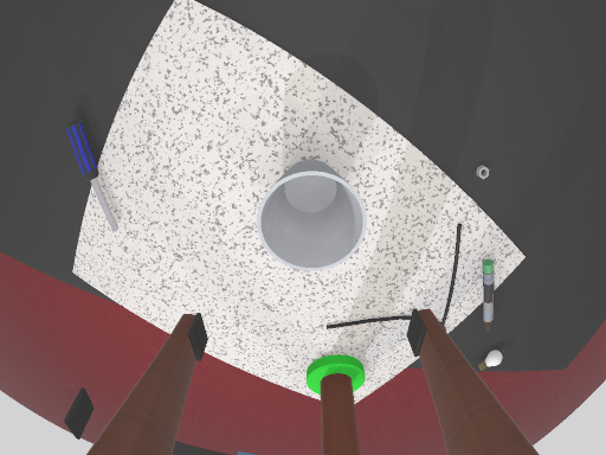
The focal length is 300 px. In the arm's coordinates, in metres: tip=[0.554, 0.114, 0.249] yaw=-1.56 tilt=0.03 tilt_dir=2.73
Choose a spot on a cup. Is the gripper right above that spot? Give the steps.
Cup: pixel (311, 218)
Going straight down, the gripper lands at: (306, 183)
Error right in the picture ≈ 0.005 m
Error up in the picture ≈ -0.033 m
Picture right, in the arm's axes = (cos(yaw), sin(yaw)) = (cos(-1.56), sin(-1.56)) = (0.011, -1.000)
Picture up, in the arm's axes = (-sin(yaw), cos(yaw)) = (1.000, 0.011)
Move = error right × picture right + error up × picture up = 0.005 × (0.011, -1.000) + (-0.033) × (1.000, 0.011) = (-0.033, -0.005) m
New position = tip + move = (0.554, 0.114) + (-0.033, -0.005) = (0.521, 0.109) m
Length of the move = √((-0.033)² + (-0.005)²) = 0.033 m
Lined up (within 0.02 m)? 0.033 ≥ 0.02, so no
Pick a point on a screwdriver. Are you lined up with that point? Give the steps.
Screwdriver: pixel (89, 166)
Going straight down, the gripper lands at: (306, 183)
Error right in the picture ≈ -0.240 m
Error up in the picture ≈ 0.038 m
Picture right, in the arm's axes = (cos(yaw), sin(yaw)) = (cos(-1.56), sin(-1.56)) = (0.011, -1.000)
Picture up, in the arm's axes = (-sin(yaw), cos(yaw)) = (1.000, 0.011)
Move = error right × picture right + error up × picture up = -0.240 × (0.011, -1.000) + 0.038 × (1.000, 0.011) = (0.035, 0.240) m
New position = tip + move = (0.554, 0.114) + (0.035, 0.240) = (0.589, 0.354) m
Length of the move = √(0.035² + 0.240²) = 0.243 m
Lined up (within 0.02 m)? 0.243 ≥ 0.02, so no
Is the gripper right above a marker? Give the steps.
Marker: pixel (488, 292)
Going straight down, the gripper lands at: (306, 183)
Error right in the picture ≈ 0.240 m
Error up in the picture ≈ -0.143 m
Picture right, in the arm's axes = (cos(yaw), sin(yaw)) = (cos(-1.56), sin(-1.56)) = (0.011, -1.000)
Picture up, in the arm's axes = (-sin(yaw), cos(yaw)) = (1.000, 0.011)
Move = error right × picture right + error up × picture up = 0.240 × (0.011, -1.000) + (-0.143) × (1.000, 0.011) = (-0.140, -0.242) m
New position = tip + move = (0.554, 0.114) + (-0.140, -0.242) = (0.414, -0.128) m
Length of the move = √((-0.140)² + (-0.242)²) = 0.280 m
Lined up (within 0.02 m)? 0.280 ≥ 0.02, so no
